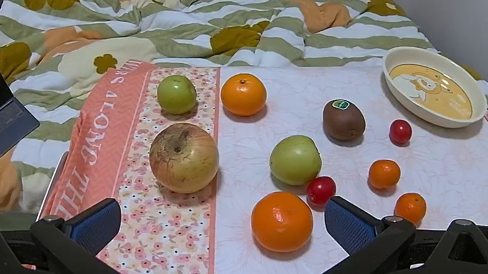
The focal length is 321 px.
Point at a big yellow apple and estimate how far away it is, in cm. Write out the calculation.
Position in the image: (183, 158)
Edge pixels: (184, 123), (184, 193)
Size in the image = 193 - 123 = 70 px
Real size: about 7.2 cm
Distance from the camera = focal length * real size / size in the image = 321 * 7.2 / 70 = 33.0 cm
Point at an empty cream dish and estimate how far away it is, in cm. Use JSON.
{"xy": [435, 86], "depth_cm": 46.6}
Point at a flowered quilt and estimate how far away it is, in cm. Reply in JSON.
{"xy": [180, 23], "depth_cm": 98.0}
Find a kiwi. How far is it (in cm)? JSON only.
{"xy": [344, 120], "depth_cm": 36.9}
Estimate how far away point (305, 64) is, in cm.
85.7
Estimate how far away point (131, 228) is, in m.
0.31
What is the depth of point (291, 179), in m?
0.32
